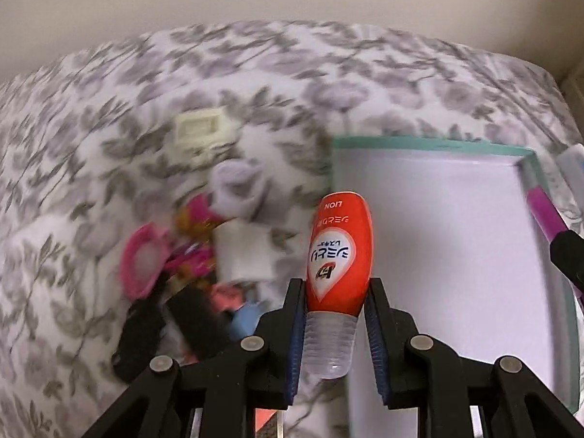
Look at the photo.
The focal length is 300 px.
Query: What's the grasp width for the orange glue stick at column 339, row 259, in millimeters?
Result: It's about 24 mm across.
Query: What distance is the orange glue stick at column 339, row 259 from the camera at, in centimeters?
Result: 11.2 cm from the camera.
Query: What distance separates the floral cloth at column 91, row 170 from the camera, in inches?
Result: It's 9.7 in away.
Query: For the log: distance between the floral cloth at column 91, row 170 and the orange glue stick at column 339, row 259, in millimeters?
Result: About 305 mm apart.
